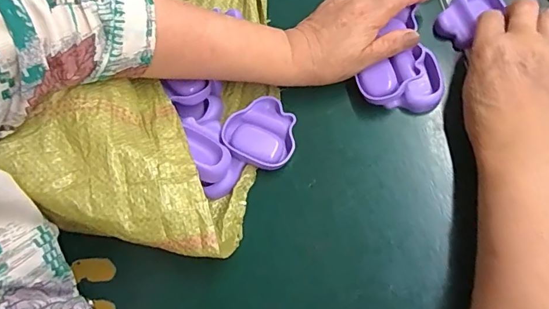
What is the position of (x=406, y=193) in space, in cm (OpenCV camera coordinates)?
(11.0, 3.2, 37.1)

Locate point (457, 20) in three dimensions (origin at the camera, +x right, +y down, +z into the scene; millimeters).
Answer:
(169, -125, 402)

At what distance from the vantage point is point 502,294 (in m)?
0.289

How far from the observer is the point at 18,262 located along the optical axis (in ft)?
0.910

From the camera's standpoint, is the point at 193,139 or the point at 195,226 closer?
the point at 195,226

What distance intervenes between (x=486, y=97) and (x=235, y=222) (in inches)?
8.79

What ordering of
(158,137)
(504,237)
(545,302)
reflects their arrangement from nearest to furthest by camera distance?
1. (545,302)
2. (504,237)
3. (158,137)

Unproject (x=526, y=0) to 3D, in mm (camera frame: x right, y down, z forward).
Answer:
(201, -123, 346)

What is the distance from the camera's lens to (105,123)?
0.331m

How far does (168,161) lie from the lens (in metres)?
0.332

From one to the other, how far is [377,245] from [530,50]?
192 mm

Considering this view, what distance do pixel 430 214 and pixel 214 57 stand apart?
0.218 meters

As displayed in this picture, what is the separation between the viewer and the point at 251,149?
1.262 feet

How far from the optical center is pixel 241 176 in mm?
389

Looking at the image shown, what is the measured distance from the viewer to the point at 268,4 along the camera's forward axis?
17.52 inches

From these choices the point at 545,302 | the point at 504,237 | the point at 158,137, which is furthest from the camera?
the point at 158,137

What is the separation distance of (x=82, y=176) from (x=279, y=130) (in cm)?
16.7

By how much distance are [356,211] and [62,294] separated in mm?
233

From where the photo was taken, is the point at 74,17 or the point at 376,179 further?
the point at 376,179

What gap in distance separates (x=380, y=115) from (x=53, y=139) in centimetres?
27.3

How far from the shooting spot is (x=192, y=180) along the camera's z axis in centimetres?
33.2

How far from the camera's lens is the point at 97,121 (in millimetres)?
330

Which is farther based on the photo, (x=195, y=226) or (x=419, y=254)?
(x=419, y=254)
